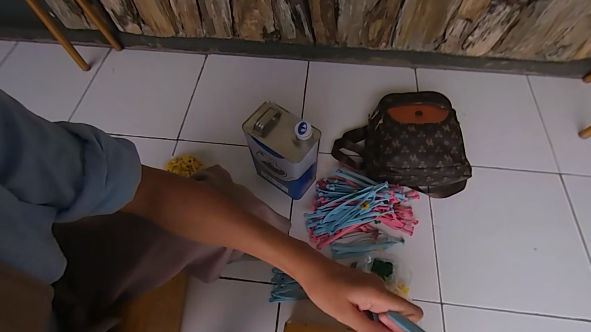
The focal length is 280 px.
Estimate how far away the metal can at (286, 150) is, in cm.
73.5
